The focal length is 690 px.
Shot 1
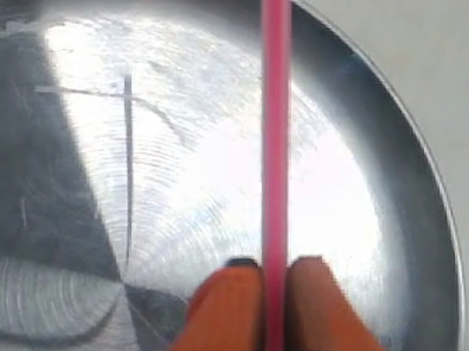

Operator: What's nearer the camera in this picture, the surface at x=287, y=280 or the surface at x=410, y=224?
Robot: The surface at x=287, y=280, I think.
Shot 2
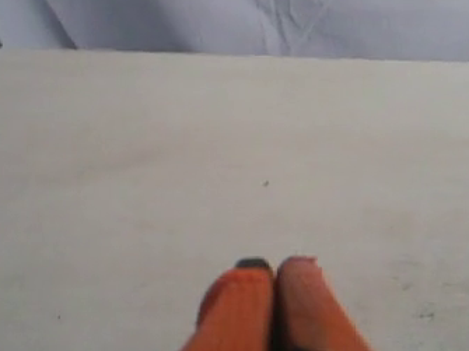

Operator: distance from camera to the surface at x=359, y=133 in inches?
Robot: Its depth is about 22.8 inches.
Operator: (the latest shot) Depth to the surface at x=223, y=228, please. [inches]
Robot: Roughly 18.3 inches from the viewpoint.
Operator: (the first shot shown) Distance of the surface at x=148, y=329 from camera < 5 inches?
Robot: no
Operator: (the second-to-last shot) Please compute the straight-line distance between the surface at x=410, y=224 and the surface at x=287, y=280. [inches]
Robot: Just about 7.2 inches.
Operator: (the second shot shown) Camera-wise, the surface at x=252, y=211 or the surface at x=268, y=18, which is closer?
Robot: the surface at x=252, y=211
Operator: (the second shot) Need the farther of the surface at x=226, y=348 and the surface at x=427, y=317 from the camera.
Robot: The surface at x=427, y=317 is further.
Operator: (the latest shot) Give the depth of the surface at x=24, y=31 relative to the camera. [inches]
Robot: Looks like 32.1 inches.
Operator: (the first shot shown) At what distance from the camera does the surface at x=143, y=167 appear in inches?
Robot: It's roughly 10.5 inches from the lens.
